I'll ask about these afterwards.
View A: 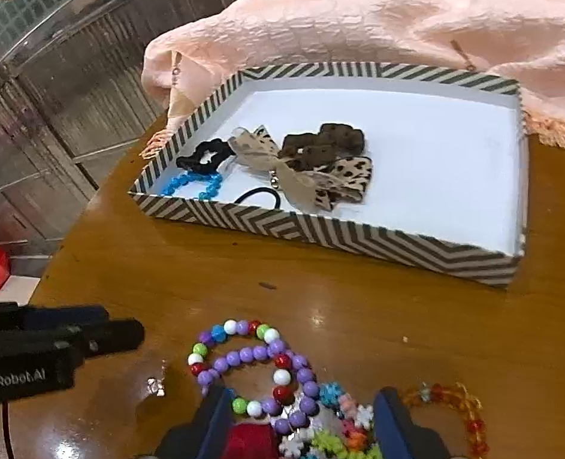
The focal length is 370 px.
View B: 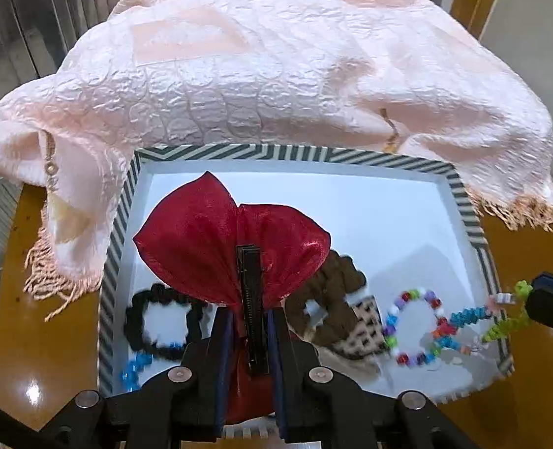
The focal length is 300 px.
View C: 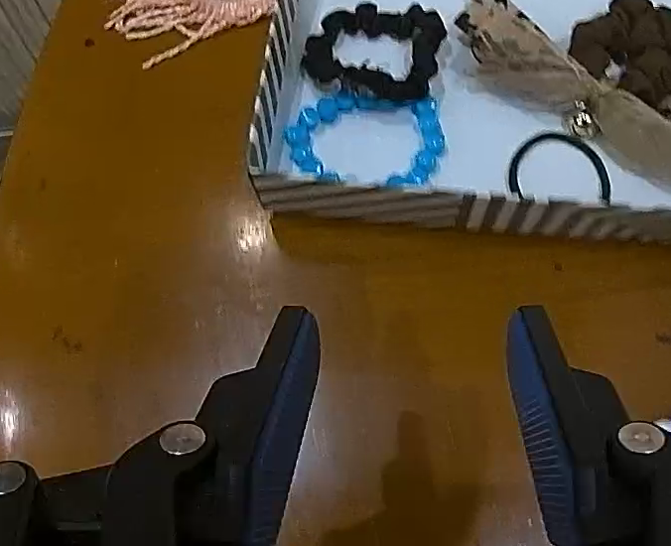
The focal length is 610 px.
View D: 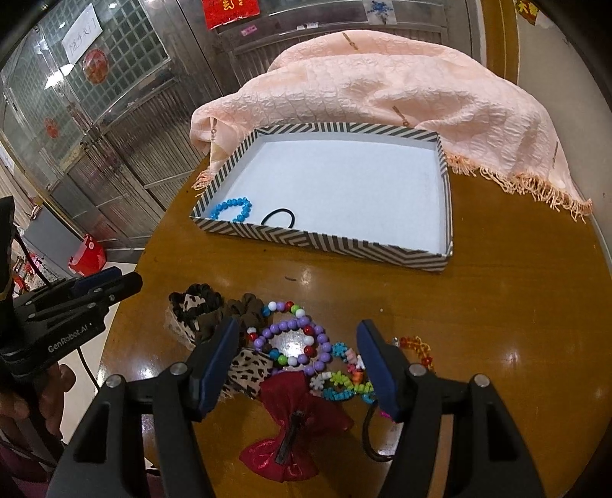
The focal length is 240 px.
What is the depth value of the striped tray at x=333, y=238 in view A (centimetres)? 24.7 cm.
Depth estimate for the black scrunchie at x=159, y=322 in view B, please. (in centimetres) 20.7 cm.
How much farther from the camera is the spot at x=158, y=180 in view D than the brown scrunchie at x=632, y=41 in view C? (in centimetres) 78.7 cm.
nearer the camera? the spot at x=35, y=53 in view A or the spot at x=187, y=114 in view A The spot at x=187, y=114 in view A.
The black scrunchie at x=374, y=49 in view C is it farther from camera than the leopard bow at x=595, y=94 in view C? Yes.
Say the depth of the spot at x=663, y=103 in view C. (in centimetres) 23.9 cm.
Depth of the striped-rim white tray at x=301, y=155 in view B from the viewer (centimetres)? 27.5 cm.
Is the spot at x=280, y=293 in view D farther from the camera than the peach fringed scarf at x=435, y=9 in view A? No.
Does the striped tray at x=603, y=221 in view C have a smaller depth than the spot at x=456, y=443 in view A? No.
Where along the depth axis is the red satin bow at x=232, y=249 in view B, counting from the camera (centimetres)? 11.6 cm.
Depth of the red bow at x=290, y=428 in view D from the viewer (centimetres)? 15.6 cm.
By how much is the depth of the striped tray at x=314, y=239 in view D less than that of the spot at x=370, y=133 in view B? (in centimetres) 5.6 cm.
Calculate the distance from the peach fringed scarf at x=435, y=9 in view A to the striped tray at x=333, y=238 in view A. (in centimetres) 32.2 cm.
